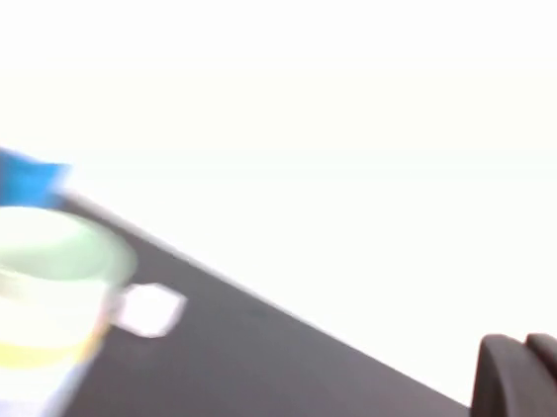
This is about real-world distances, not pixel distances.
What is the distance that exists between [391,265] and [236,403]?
0.206 meters

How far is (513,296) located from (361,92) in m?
0.223

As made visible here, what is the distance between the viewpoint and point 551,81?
1.561 ft

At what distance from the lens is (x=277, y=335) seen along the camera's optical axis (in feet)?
1.735

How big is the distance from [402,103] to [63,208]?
1.120 ft

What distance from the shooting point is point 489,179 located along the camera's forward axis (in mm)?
506

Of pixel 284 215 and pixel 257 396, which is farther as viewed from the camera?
pixel 284 215

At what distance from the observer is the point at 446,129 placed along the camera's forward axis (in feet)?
1.665

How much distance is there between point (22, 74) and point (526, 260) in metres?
0.538

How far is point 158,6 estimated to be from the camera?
22.80 inches

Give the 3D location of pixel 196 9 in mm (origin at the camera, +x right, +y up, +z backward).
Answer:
(-77, 189, -568)

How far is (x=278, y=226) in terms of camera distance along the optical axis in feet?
1.923

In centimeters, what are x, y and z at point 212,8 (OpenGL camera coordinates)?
(-6.1, 18.6, -55.8)

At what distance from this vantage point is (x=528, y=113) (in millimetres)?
486

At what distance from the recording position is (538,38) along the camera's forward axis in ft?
1.549

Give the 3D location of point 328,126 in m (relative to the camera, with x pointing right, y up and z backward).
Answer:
(0.046, 0.074, -0.543)

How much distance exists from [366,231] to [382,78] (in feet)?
0.456

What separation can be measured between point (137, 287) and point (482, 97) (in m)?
0.330

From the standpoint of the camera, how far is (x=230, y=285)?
0.590m

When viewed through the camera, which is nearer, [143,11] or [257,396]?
[257,396]
